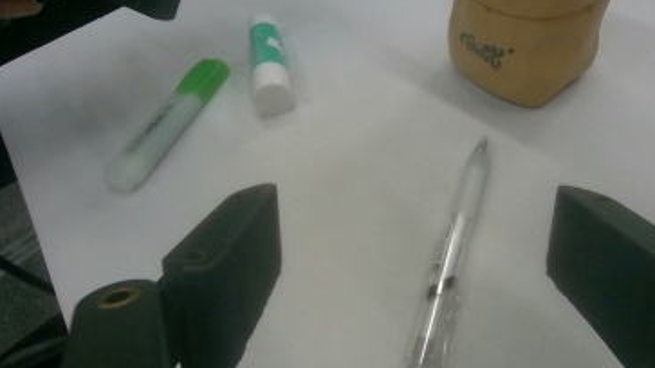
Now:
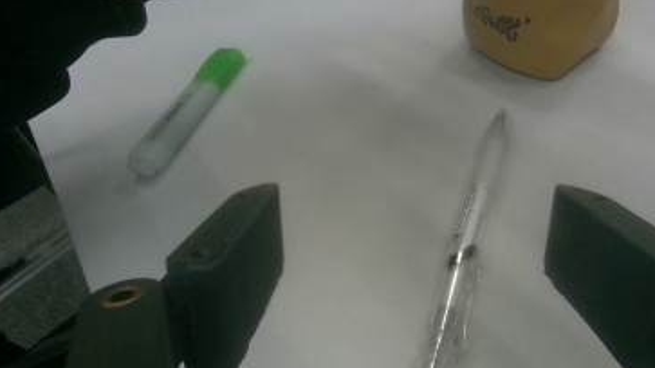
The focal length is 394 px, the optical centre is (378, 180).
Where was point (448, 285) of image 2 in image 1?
[427, 317]
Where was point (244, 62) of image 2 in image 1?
[228, 74]
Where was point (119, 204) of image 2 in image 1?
[95, 219]
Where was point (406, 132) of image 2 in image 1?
[390, 155]
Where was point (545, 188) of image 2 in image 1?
[524, 218]
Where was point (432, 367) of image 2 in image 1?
out of view
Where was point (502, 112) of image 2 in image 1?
[484, 140]
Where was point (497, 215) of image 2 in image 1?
[477, 244]
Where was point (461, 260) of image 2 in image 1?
[441, 291]
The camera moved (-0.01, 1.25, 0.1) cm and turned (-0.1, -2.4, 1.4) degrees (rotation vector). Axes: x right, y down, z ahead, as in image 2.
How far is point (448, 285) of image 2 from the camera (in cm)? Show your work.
Same point in image 1: (427, 317)
Lens distortion: small
Without the rotation = (427, 317) rotated by (0.1, 2.4, -1.4) degrees = (447, 316)
Shift in y = 316 - 285 = 31 px
Pixels from centre = 316 - 180 = 136 px
Depth = (focal length * move down - pixels from centre * move ahead) / shift = (394 * 1.25 - 136 * 0.1) / 31 = (492.5 - 13.6) / 31 = 478.9 / 31 = 15.4 cm
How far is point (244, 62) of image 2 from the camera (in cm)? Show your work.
Same point in image 1: (228, 74)
Lens distortion: small
Without the rotation = (228, 74) rotated by (0.1, 2.4, -1.4) degrees = (244, 78)
Shift in y = 78 - 62 = 16 px
Pixels from centre = 78 - 180 = -102 px
Depth = (focal length * move down - pixels from centre * move ahead) / shift = (394 * 1.25 - (-102) * 0.1) / 16 = (492.5 - (-10.2)) / 16 = 502.7 / 16 = 31.4 cm
